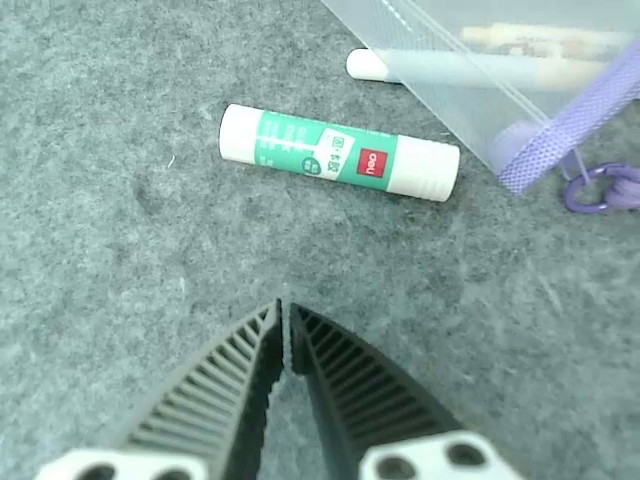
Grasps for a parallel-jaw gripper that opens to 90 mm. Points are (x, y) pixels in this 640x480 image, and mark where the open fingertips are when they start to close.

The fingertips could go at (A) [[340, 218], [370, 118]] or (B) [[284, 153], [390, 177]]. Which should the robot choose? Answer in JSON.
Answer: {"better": "A", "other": "too_narrow"}

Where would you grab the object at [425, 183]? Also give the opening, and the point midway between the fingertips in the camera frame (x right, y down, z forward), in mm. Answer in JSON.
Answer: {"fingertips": [[326, 215], [346, 118]], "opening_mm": 39, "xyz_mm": [7, -27, 163]}

